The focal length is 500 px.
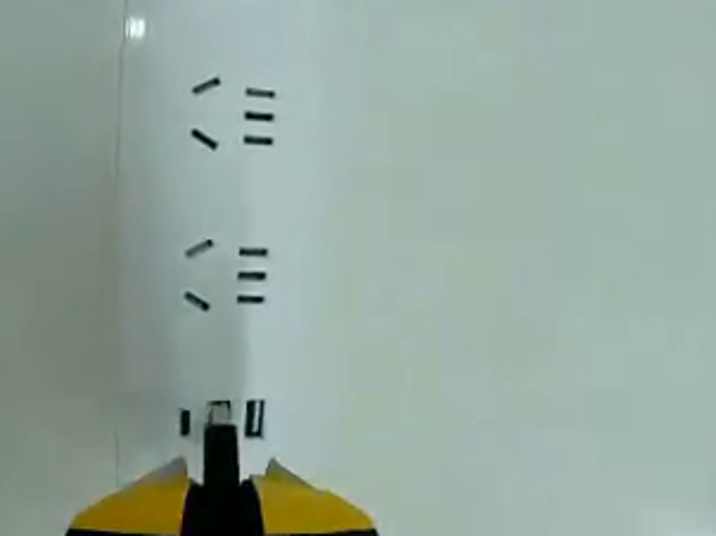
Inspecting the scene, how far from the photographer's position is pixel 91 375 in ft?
0.38

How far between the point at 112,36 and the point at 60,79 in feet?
0.06

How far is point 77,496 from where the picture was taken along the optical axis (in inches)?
4.66

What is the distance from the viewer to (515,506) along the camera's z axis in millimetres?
198

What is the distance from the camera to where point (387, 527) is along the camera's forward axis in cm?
16.7

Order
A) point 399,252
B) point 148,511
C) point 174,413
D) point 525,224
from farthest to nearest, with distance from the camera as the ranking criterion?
1. point 525,224
2. point 399,252
3. point 174,413
4. point 148,511

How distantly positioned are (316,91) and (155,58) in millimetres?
43

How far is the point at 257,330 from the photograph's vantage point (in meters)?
0.13

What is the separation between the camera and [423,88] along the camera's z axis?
0.465ft

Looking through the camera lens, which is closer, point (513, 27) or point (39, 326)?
point (39, 326)

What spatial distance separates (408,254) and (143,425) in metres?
0.09

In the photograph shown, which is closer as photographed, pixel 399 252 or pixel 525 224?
pixel 399 252

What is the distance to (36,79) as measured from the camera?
9.7cm

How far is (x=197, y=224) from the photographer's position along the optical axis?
4.73 inches

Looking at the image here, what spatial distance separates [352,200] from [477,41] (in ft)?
0.23

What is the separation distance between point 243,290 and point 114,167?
0.05 metres

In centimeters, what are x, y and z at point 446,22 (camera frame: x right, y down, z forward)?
(3.2, -7.4, 14.3)

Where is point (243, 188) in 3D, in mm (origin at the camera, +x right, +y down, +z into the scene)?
(-29, -20, 124)

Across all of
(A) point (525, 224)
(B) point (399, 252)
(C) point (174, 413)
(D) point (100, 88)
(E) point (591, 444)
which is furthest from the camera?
(E) point (591, 444)

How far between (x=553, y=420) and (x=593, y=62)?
14.3 centimetres

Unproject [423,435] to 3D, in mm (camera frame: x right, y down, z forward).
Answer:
(24, 56, 164)

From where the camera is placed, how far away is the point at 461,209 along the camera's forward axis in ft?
0.50

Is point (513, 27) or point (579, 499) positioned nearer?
point (513, 27)
